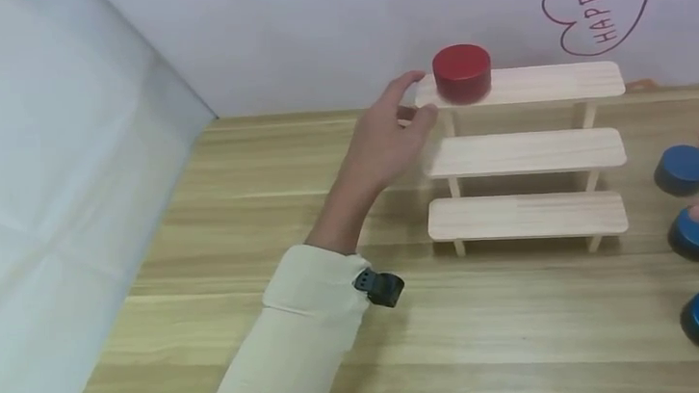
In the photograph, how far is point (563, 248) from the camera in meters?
0.468

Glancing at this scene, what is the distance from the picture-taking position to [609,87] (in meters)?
0.383

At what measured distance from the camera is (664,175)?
1.500 ft

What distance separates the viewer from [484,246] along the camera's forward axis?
1.621 ft

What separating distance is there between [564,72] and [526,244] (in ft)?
0.683

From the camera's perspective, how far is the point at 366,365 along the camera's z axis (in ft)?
1.541

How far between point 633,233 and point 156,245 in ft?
1.851

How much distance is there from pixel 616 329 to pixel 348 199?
0.962 ft

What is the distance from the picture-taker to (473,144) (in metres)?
0.441

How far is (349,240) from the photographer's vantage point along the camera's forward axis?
38.9 centimetres

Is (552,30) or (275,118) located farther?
(275,118)

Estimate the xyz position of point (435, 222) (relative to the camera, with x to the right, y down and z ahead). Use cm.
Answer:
(8.8, 3.1, 47.0)

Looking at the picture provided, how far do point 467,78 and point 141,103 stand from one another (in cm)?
42.7

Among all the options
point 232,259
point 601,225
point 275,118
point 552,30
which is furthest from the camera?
point 275,118

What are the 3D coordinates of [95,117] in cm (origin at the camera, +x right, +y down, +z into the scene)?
(-27.2, -9.8, 56.3)

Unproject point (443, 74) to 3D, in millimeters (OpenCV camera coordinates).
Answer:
(85, -125, 408)

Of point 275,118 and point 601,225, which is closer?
point 601,225

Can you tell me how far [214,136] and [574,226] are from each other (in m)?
0.513

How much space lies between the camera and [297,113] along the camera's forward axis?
68.3 cm

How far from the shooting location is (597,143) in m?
0.405

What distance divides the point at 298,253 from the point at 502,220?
20.3 centimetres

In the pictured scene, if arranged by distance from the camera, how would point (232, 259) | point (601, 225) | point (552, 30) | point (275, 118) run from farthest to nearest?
point (275, 118) → point (232, 259) → point (552, 30) → point (601, 225)
